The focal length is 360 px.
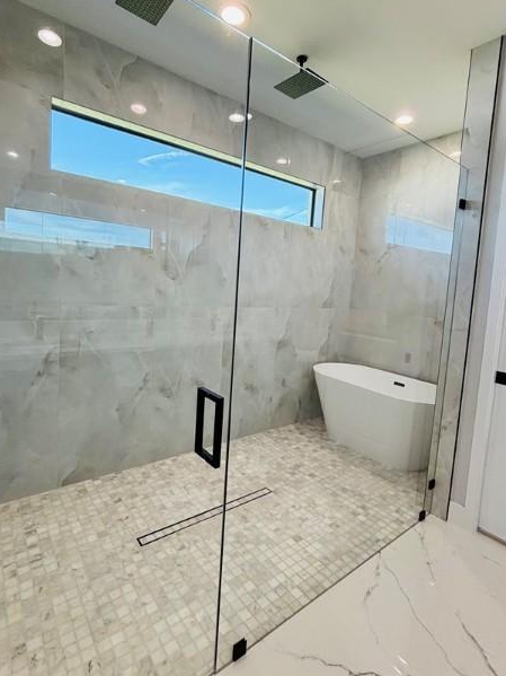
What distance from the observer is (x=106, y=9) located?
1.71 m

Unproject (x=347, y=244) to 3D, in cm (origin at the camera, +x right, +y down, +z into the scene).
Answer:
(90, -89, 330)

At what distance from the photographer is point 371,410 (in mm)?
2693

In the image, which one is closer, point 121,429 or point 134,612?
point 134,612

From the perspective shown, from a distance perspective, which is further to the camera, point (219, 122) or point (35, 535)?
point (219, 122)

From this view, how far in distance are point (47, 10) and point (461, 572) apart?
3477mm

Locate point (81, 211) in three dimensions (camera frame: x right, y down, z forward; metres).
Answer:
(-0.98, -0.73, 2.01)

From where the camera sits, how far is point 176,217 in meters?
2.36

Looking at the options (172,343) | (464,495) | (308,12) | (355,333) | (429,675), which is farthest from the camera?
(355,333)

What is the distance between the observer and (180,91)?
226 centimetres

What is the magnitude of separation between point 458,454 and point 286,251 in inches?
74.9

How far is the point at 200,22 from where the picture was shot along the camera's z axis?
1.76 m

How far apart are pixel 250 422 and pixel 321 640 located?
1.70 meters

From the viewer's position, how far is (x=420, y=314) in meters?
2.95

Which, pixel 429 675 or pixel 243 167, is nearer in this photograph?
pixel 429 675

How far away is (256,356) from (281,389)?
40 cm

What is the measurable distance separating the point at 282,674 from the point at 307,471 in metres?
1.36

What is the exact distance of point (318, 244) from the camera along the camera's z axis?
3166 mm

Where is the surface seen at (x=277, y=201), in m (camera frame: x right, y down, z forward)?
(0.21, -1.13, 2.85)

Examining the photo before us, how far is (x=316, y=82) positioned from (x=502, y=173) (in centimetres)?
123

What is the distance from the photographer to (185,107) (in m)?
2.29

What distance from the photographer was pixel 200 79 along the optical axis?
2.25 m

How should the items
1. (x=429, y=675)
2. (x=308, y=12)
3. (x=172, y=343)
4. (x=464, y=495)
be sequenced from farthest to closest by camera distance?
(x=172, y=343)
(x=464, y=495)
(x=308, y=12)
(x=429, y=675)
